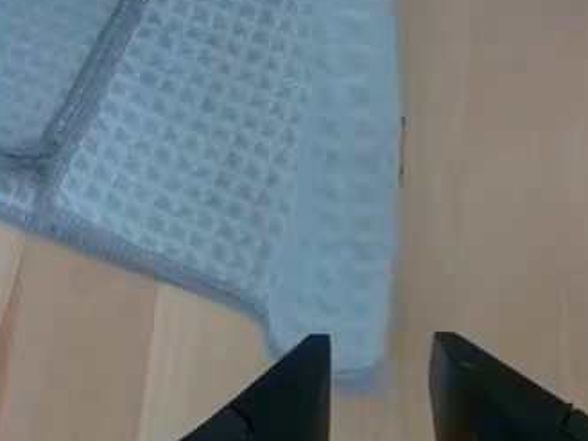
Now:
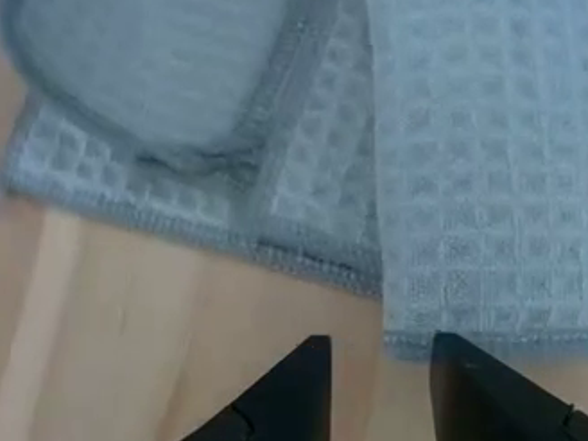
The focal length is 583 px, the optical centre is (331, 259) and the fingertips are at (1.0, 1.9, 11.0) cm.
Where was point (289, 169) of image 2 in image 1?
[71, 173]
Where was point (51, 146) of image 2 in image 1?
out of view
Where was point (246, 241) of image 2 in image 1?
[43, 222]
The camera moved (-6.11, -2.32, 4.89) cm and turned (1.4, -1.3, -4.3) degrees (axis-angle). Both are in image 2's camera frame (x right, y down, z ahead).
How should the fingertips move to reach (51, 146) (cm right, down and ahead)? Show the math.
Match in image 1: out of view, so can't triangulate
Estimated depth ~ 16.1 cm
Right of the camera = (x - centre x) * depth / focal length = (51 - 331) * 16.1 / 583 = -7.7 cm
Down from the camera = (y - centre y) * depth / focal length = (146 - 259) * 16.1 / 583 = -3.1 cm
From the fingertips = (right, down, depth) - fingertips = (-7.7, -3.1, 16.1) - (1.0, 1.9, 11.0) = (-8.7, -5.0, 5.1) cm
Between the fingers? no
